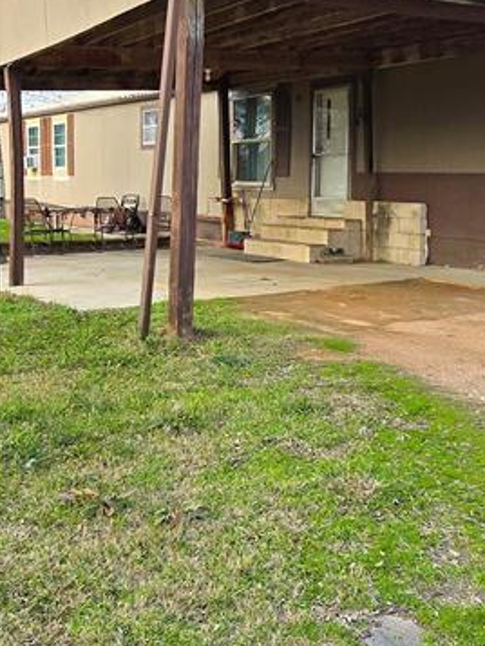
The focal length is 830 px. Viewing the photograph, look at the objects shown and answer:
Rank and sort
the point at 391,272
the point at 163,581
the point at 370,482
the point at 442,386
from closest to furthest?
1. the point at 163,581
2. the point at 370,482
3. the point at 442,386
4. the point at 391,272

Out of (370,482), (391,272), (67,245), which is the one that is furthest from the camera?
(67,245)

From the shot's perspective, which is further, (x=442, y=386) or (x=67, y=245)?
(x=67, y=245)

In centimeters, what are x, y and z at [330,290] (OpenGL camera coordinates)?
(89, 34, -836)

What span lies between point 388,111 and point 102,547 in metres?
9.11

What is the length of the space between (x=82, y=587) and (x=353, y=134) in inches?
376

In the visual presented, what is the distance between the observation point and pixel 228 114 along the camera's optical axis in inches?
531

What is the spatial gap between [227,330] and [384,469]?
2.89 metres

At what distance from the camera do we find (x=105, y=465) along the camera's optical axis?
3480 mm

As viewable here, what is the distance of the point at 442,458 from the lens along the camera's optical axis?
3.46 metres

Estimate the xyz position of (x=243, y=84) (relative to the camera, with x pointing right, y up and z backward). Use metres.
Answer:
(0.02, 3.80, -13.01)

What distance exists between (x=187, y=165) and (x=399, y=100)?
5925mm

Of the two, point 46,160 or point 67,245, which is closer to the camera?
point 67,245

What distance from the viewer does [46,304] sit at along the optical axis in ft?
24.5

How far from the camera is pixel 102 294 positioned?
8193 mm

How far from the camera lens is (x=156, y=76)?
12258 mm

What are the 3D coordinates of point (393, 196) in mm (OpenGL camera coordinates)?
(2002, 1685, -10841)

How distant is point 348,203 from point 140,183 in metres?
6.17

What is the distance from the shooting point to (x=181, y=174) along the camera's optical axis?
553cm

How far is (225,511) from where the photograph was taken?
3003 millimetres

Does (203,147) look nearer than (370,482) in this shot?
No

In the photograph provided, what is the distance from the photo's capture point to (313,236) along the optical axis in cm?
1124

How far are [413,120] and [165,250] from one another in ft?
14.0
